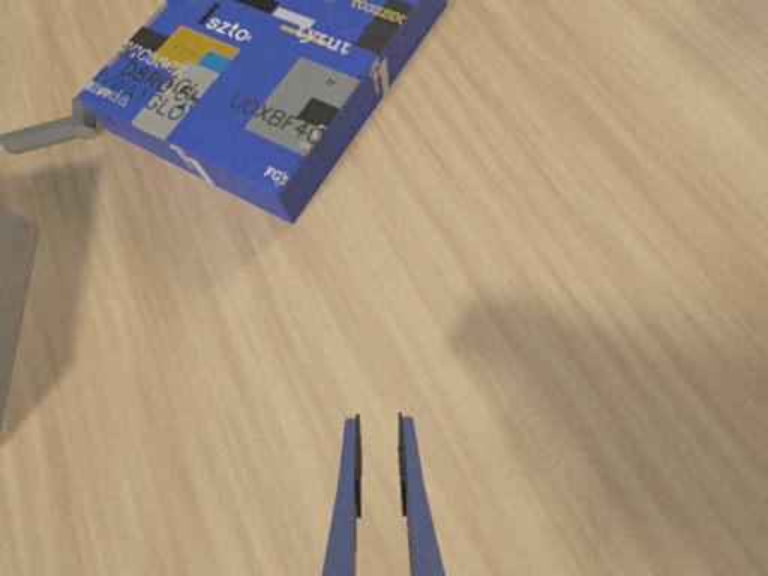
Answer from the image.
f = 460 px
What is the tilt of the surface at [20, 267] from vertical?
0 deg
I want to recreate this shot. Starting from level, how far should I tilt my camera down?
69 deg
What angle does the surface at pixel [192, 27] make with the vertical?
90 deg
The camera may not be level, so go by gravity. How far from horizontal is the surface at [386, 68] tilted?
90 deg
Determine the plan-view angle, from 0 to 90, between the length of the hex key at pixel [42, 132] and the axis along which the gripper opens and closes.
13 deg
